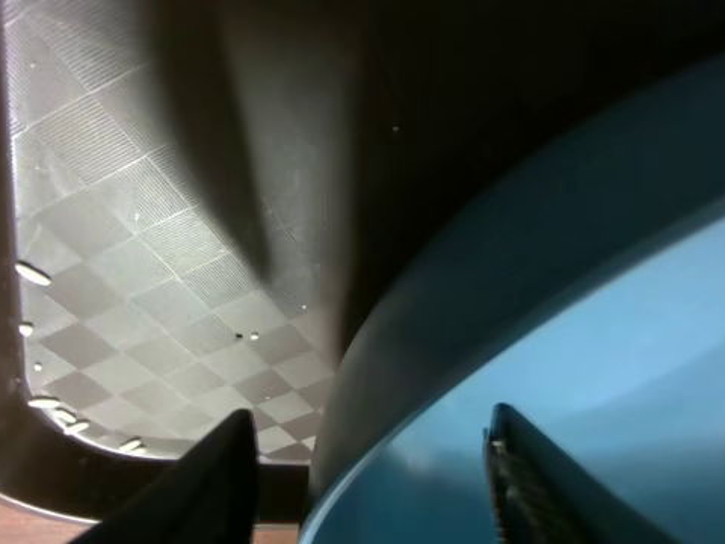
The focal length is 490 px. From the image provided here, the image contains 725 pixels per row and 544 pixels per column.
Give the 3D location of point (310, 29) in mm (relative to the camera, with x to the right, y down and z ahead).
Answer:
(-8, -38, 76)

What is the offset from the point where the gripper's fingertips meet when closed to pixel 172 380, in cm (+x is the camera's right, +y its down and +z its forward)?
(-4.9, -0.7, 3.1)

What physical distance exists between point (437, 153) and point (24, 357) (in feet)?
0.335

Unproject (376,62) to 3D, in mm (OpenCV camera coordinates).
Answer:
(2, -35, 81)

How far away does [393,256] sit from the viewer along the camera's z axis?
10.9cm

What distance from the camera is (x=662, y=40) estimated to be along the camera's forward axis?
0.086m

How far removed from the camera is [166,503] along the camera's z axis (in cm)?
6.5

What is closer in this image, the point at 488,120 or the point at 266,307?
the point at 488,120

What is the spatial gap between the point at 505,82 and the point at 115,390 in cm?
11.6

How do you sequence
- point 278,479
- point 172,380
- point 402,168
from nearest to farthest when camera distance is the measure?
point 402,168, point 172,380, point 278,479

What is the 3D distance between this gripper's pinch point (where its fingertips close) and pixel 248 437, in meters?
0.022

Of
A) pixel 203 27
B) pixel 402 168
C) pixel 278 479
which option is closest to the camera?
pixel 203 27

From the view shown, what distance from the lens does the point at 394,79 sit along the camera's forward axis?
0.083 m

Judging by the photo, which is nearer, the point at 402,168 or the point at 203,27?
the point at 203,27

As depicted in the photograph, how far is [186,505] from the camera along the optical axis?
65 millimetres

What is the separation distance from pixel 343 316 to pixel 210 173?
4.8 cm

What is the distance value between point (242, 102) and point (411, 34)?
0.030 metres

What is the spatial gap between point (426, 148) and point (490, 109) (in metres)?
0.013

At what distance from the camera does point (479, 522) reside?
0.165 metres

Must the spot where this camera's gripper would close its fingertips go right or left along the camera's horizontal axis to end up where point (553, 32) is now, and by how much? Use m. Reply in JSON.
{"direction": "right", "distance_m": 0.033}

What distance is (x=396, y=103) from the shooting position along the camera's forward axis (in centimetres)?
8.6

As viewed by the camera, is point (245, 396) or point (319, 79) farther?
point (245, 396)

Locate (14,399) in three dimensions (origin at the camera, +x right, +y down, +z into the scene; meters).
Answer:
(-0.084, 0.031, 0.117)

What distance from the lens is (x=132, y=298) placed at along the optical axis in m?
0.106

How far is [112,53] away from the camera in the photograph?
0.243ft

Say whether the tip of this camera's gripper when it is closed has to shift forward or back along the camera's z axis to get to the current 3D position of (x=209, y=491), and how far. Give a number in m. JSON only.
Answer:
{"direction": "back", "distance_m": 0.024}

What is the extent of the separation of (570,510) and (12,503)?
13.4 centimetres
